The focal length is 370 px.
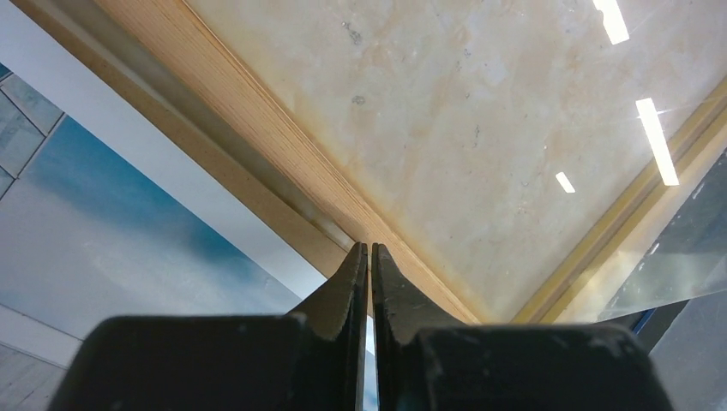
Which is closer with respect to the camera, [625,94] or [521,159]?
[521,159]

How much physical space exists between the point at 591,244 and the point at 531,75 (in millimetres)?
147

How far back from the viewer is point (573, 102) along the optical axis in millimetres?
211

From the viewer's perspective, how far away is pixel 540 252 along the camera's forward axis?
0.24 m

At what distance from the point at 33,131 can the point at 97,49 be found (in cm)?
3.1

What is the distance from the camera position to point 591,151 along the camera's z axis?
0.23 meters

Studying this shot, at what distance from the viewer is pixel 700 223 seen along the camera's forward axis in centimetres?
33.8

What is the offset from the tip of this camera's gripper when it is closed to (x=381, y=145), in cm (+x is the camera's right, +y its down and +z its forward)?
(0.5, -4.6, 1.6)

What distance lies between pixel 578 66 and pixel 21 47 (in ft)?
0.78

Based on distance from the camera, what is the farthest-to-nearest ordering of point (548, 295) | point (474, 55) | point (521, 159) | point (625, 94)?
point (548, 295), point (625, 94), point (521, 159), point (474, 55)

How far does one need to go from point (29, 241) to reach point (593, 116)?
0.906ft

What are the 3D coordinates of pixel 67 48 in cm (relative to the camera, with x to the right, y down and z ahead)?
(-8.9, -4.6, 10.8)

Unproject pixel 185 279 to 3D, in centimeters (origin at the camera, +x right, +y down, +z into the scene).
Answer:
(-7.2, 2.9, 14.5)

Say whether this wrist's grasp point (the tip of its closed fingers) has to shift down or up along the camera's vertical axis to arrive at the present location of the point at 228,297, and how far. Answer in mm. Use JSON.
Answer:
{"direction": "down", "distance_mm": 19}

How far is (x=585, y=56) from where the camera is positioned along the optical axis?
0.20m

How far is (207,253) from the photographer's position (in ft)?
0.47

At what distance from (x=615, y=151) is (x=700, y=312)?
296mm

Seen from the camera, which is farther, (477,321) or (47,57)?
(477,321)

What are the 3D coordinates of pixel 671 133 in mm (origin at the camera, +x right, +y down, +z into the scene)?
(222, -53, 269)

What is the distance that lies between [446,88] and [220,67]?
0.320 feet

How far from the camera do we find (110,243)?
129 mm

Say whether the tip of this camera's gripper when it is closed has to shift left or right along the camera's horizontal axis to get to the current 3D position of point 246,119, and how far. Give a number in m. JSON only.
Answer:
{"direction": "left", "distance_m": 0.045}

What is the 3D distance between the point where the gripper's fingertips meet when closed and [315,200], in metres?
0.03

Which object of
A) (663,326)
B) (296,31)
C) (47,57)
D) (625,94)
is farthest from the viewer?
(663,326)

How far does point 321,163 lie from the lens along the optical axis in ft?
0.50

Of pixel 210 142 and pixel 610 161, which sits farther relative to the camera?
pixel 610 161

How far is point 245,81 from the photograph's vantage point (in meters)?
0.13
